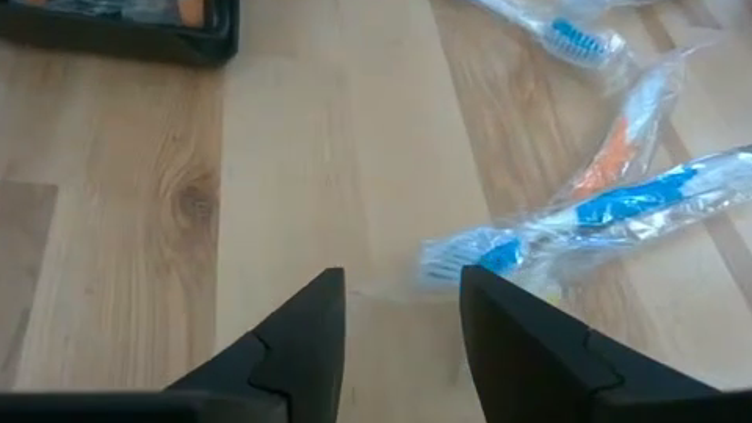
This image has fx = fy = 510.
For the TCP to aim directly at the toothbrush at column 589, row 50, the required in-plane correction is 8.6 centimeters right and 4.1 centimeters up.
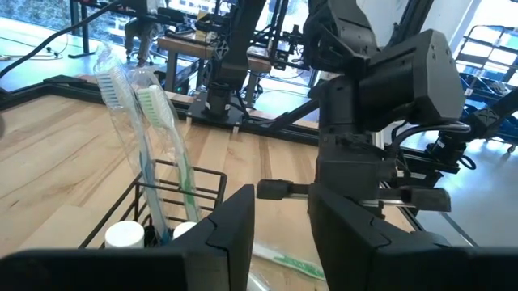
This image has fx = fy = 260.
For the TCP to aim directly at the toothbrush at column 151, row 97, the required in-plane correction is 8.2 centimeters left and 2.8 centimeters up.
